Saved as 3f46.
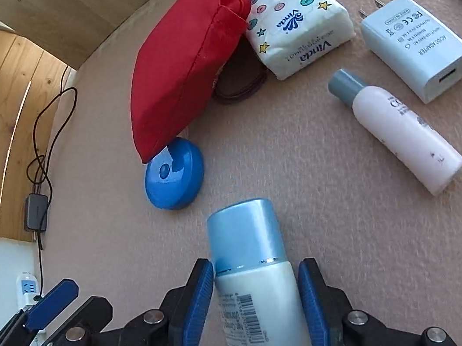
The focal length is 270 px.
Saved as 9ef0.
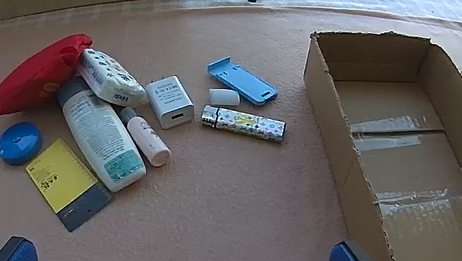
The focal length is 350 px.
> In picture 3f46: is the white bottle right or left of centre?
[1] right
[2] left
1
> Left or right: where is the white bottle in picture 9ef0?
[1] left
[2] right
1
